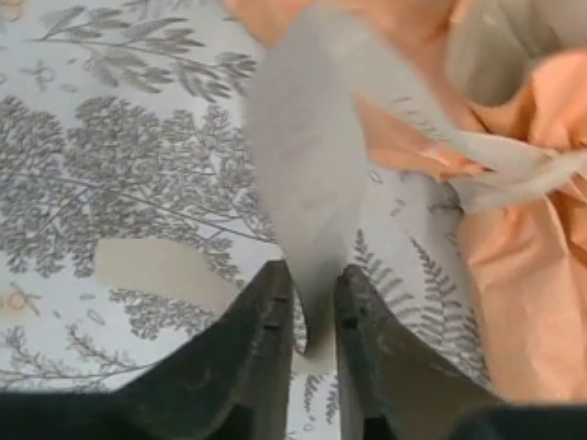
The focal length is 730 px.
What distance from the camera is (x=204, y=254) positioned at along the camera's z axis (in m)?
0.33

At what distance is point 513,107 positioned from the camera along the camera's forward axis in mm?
284

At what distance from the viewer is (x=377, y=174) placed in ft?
1.16

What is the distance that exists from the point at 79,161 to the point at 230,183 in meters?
0.07

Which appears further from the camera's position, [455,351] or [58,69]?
[455,351]

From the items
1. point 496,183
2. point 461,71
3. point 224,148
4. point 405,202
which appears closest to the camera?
point 461,71

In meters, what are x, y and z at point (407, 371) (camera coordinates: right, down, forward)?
(0.014, 0.018, 0.089)

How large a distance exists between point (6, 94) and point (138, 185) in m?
0.07

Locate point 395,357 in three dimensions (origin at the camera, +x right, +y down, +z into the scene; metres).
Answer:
(0.013, 0.018, 0.094)

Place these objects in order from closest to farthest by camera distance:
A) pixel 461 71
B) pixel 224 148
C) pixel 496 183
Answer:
pixel 461 71 → pixel 496 183 → pixel 224 148

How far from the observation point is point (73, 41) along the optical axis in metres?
0.32

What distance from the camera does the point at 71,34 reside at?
12.39 inches

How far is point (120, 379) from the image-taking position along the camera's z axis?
0.32 metres

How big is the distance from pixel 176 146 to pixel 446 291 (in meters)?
0.15

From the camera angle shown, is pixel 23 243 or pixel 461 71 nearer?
pixel 461 71

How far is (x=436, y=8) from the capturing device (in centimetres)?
29.4

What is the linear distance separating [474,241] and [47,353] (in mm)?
192

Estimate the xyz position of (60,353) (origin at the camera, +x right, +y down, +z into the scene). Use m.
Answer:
(-0.099, 0.057, 0.317)

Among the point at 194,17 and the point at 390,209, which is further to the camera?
the point at 390,209

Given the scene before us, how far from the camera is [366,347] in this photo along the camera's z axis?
0.10m

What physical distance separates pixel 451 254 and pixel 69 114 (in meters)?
0.19

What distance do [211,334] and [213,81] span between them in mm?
242

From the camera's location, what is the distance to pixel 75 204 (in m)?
0.32
